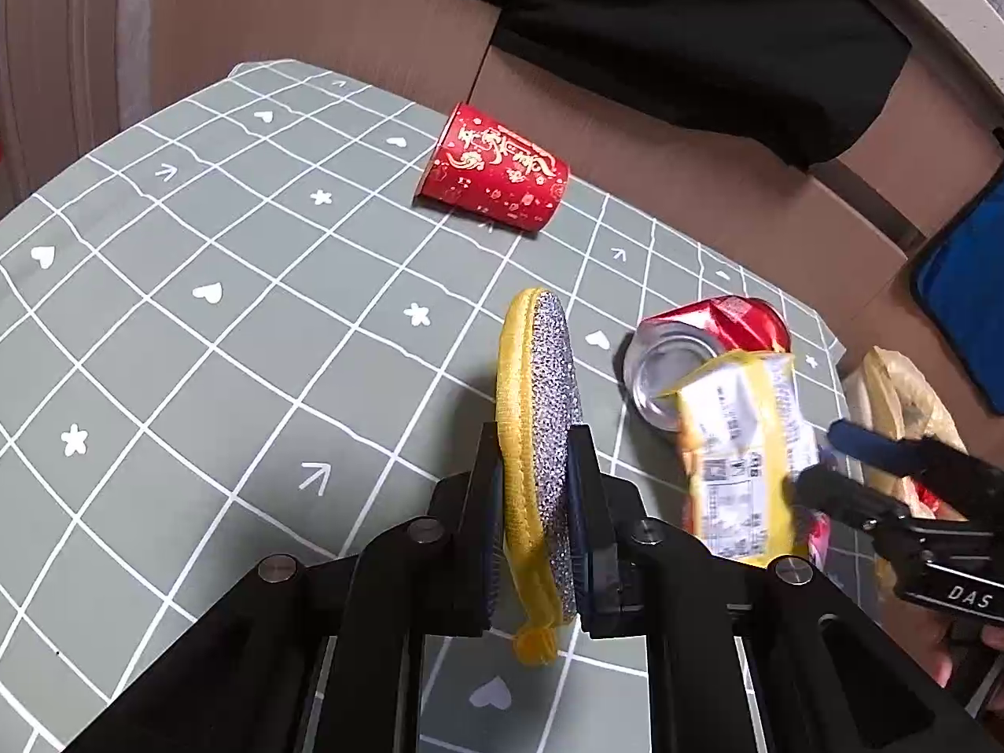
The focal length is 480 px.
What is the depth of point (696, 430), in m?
0.189
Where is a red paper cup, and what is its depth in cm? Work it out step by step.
Pixel: (484, 170)
Edges: (436, 146), (557, 206)
Apparent size = √((557 - 436)² + (206 - 146)²) = 135 px
Physical size ≈ 8.1 cm
Depth = focal length × physical size / apparent size = 480 × 8.1 / 135 = 28.8 cm
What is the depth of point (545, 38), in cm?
34.0
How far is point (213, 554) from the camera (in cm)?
12.3
